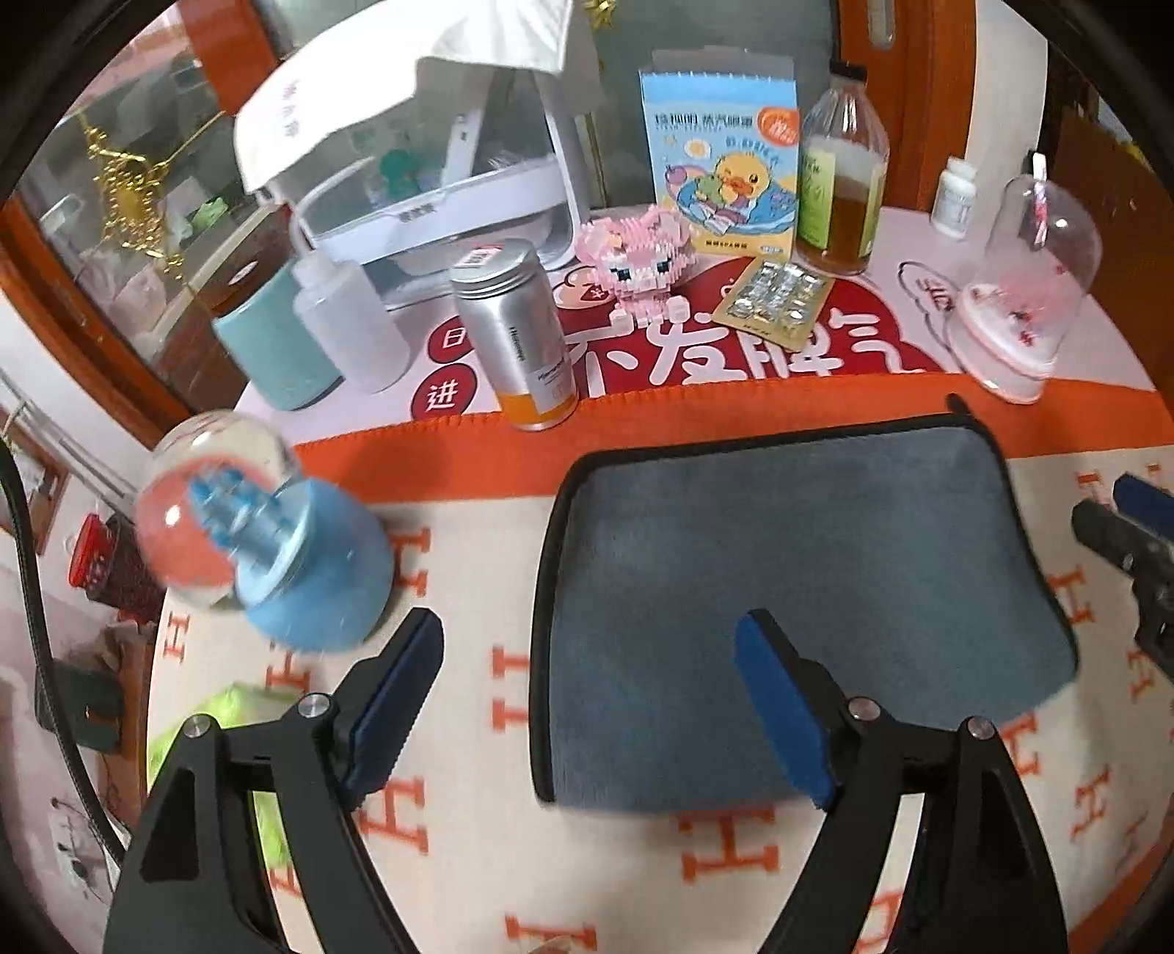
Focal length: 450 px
Q1. If I drag the blue-based globe @ 265,536 straight toward the pink block toy @ 639,252, which way does it move in the image, right or left?
A1. right

Q2. Suppose the image is cut down the middle and the two halves trade places. Would the blue-based globe @ 265,536 then sit in the right-hand half?
A2. yes

Q3. Would the grey towel @ 793,580 mostly fit inside a crop of the image's left half?
A3. no

Q4. From the viewpoint of someone standing in front of the camera but facing away from the lens, on which side, left or right, does the blister pack @ 778,301 sit relative to the silver can @ 517,333?
A4. right

Q5. Pulling a string tight with the blister pack @ 778,301 as the anchor and the silver can @ 517,333 as the far end, which way does it stretch in the image, right or left?
A5. left

Q6. Which of the image's two halves, right or left, should you print if you want the part of the grey towel @ 793,580 in the print?
A6. right

